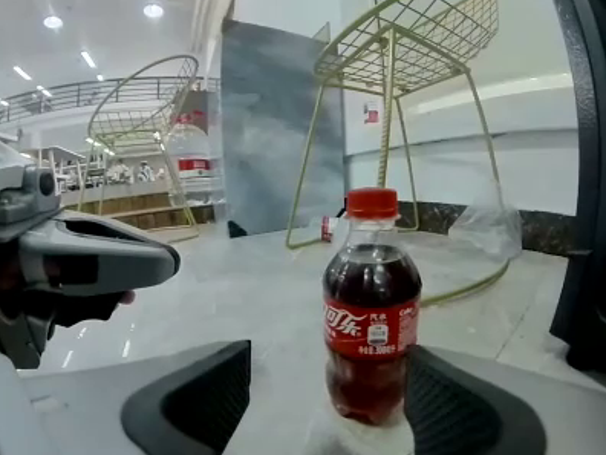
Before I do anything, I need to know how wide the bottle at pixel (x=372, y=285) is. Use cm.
I'd say 5.1 centimeters.

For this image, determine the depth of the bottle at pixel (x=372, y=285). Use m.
Roughly 0.114 meters.

